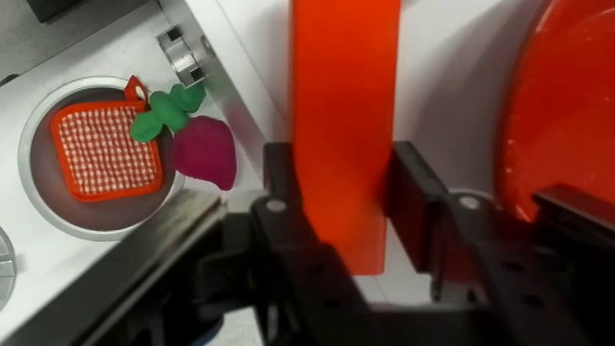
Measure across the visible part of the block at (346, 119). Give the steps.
Actual size ≈ 2.9 cm
Opposite edges: (291, 118), (393, 121)
Size in pixels = √((393 - 291)² + (121 - 118)²) = 102 px
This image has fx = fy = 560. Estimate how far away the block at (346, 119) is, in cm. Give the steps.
Distance from the camera = focal length · actual size / size in pixels = 560 · 2.9 / 102 = 15.9 cm
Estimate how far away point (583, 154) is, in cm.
18.6
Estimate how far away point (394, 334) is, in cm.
9.1
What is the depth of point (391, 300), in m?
0.195
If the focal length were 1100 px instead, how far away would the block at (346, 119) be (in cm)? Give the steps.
Distance from the camera = focal length · actual size / size in pixels = 1100 · 2.9 / 102 = 31.3 cm
